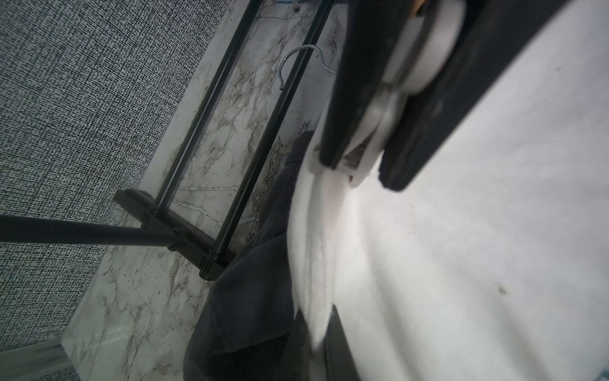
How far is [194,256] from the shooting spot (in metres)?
0.297

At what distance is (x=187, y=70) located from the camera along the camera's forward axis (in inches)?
18.38

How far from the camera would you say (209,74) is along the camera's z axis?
43.1cm

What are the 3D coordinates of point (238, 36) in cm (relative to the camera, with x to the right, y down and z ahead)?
(-13.7, -27.7, 39.6)

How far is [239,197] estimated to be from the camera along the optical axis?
1.003ft

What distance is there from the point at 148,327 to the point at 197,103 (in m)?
0.379

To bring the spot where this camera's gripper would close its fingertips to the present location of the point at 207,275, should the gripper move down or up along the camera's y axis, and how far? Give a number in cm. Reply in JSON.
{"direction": "down", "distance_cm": 4.9}

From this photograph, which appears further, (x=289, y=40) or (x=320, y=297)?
(x=289, y=40)

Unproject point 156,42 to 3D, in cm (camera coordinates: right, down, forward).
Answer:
(-30.4, -27.9, 41.7)

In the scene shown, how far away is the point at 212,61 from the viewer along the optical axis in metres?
0.438

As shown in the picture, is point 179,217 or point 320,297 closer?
point 320,297

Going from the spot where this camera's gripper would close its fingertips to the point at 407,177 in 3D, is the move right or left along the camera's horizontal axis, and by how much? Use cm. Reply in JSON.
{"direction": "right", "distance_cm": 2.7}

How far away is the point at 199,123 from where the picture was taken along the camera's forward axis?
14.42 inches

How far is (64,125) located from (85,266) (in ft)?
0.825

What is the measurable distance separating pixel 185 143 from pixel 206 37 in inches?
10.72

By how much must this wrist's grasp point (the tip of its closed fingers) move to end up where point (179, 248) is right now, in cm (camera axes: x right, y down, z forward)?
(-19.2, 2.4, 21.4)

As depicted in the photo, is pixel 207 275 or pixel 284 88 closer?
pixel 207 275

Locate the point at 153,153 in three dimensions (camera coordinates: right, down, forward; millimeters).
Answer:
(-322, -79, 434)

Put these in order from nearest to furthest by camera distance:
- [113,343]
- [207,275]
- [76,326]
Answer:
[207,275] < [113,343] < [76,326]

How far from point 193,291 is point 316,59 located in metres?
0.394

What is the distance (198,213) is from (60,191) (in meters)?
0.275

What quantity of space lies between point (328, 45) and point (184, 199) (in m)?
0.347

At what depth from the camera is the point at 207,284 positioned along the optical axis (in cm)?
32.0

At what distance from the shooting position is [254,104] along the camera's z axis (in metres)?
0.370

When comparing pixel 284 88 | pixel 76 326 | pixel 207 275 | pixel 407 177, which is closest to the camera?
pixel 407 177

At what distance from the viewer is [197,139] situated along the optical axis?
375 mm

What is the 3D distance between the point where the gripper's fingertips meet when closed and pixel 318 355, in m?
0.030
